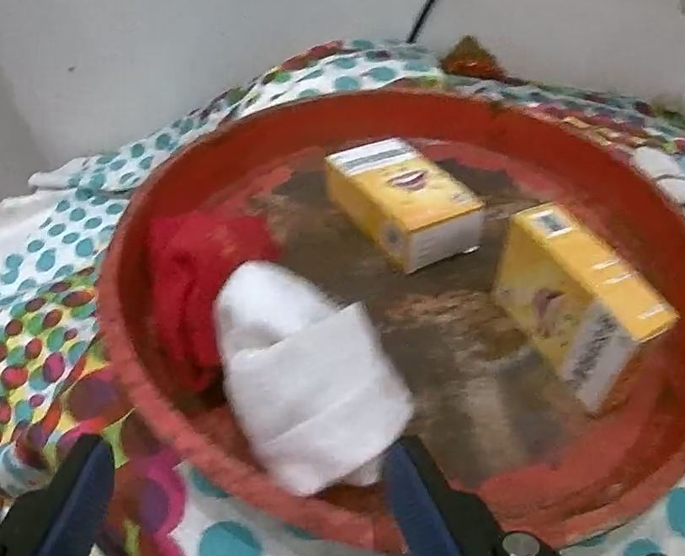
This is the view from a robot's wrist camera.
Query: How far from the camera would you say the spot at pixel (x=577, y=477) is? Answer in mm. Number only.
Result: 168
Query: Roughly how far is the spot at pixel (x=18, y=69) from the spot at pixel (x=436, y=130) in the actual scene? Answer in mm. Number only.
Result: 549
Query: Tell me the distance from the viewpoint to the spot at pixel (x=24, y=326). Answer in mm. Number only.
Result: 337
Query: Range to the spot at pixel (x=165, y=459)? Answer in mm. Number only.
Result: 172
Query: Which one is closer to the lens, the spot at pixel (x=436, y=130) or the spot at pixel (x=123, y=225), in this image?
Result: spot at pixel (x=123, y=225)
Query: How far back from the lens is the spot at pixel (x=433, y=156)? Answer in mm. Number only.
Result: 332
